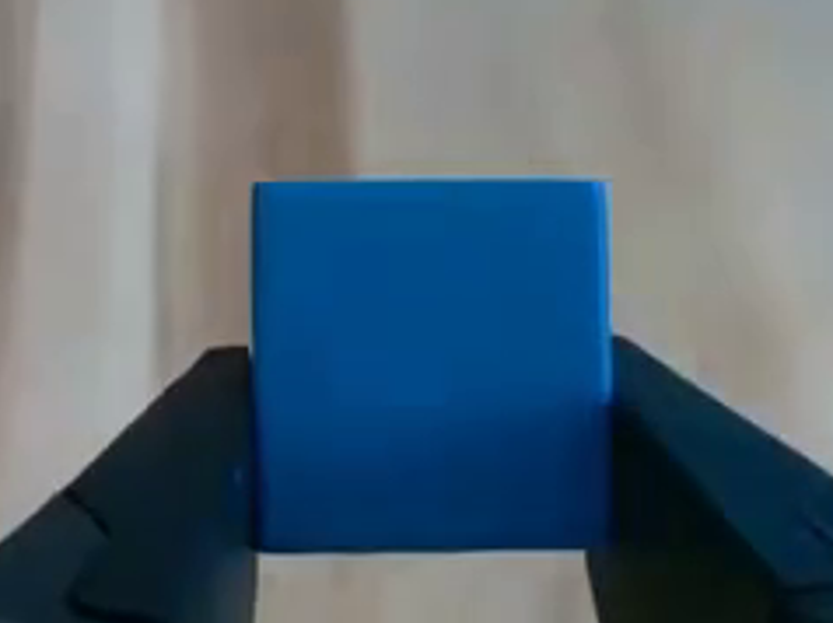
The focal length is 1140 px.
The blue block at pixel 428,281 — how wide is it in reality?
2.9 cm
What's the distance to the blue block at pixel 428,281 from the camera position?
9.4 cm
